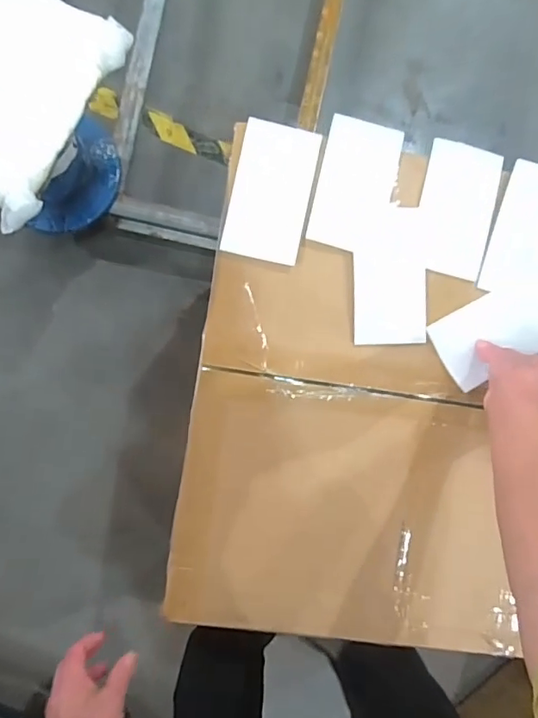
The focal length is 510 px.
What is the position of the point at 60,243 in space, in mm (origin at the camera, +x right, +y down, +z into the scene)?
(-430, -234, 1089)

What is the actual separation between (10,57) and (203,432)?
0.567m

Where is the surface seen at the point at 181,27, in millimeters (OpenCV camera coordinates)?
(-188, -715, 1156)

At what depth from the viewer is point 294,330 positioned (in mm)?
548

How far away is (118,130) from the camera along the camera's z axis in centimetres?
100.8

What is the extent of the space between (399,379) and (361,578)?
0.219 m

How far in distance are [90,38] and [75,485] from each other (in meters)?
0.785

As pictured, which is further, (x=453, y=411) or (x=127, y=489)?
(x=127, y=489)

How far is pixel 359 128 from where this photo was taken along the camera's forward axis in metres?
0.569

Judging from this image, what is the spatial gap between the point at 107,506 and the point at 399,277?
2.662 feet

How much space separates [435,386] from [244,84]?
921mm

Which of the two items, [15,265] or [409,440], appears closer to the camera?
[409,440]

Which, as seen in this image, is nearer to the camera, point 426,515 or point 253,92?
point 426,515

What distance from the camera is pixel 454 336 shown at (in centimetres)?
55.7

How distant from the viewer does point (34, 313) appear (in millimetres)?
1086

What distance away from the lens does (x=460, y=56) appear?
3.949 feet

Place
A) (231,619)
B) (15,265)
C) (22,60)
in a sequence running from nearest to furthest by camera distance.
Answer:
(231,619) < (22,60) < (15,265)

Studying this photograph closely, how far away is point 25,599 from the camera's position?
0.976 metres

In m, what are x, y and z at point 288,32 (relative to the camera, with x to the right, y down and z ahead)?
(0.045, -0.725, 1.184)

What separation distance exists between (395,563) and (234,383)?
0.258 meters

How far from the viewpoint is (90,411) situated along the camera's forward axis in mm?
1088

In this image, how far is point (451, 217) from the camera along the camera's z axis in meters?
0.566

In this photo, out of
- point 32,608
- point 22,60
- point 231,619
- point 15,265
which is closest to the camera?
point 231,619
